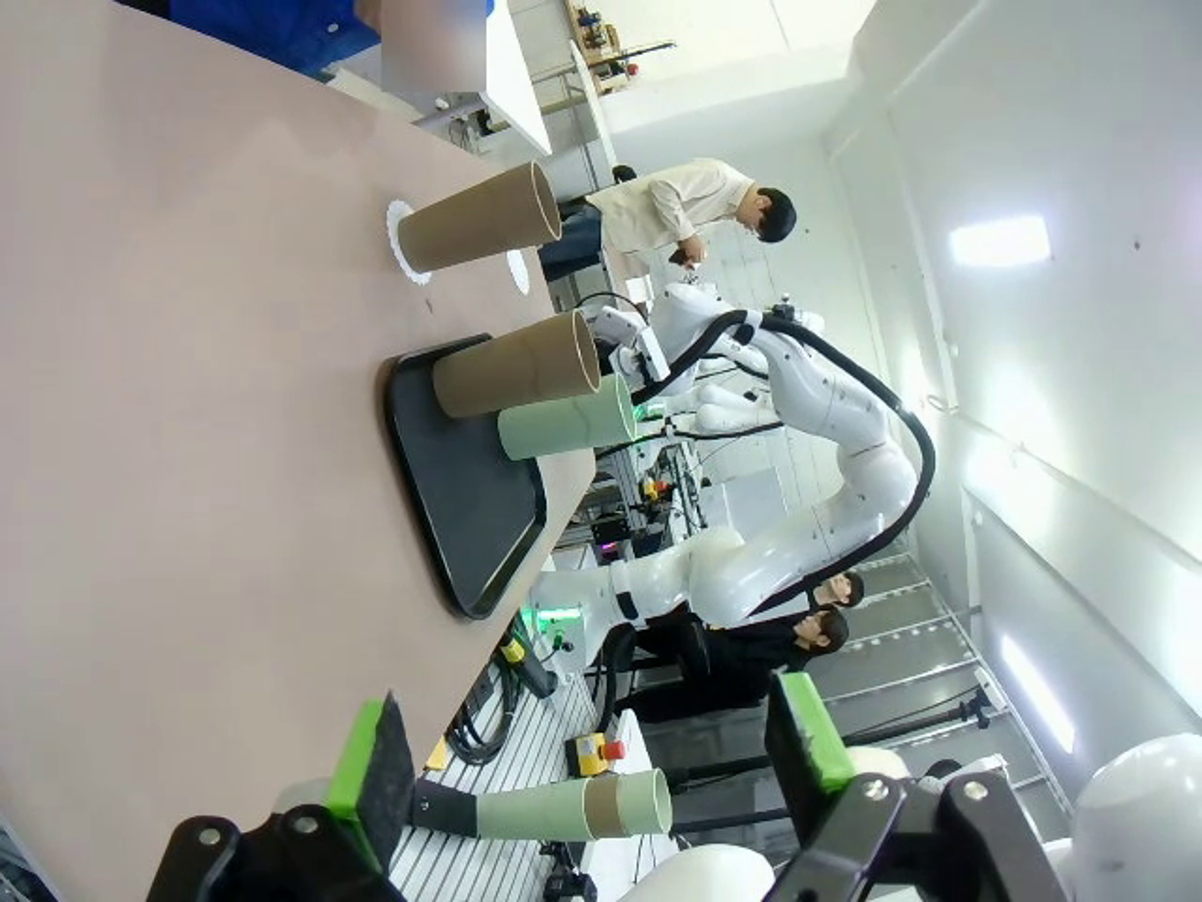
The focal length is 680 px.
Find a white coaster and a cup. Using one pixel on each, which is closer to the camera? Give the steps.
White coaster: pixel (399, 207), depth ≈ 67.9 cm
Cup: pixel (586, 421), depth ≈ 79.4 cm
Compare the depths: 67.9 < 79.4
Closer to the camera: white coaster
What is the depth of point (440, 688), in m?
0.549
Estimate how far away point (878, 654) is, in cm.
437.0
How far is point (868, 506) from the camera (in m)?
1.021
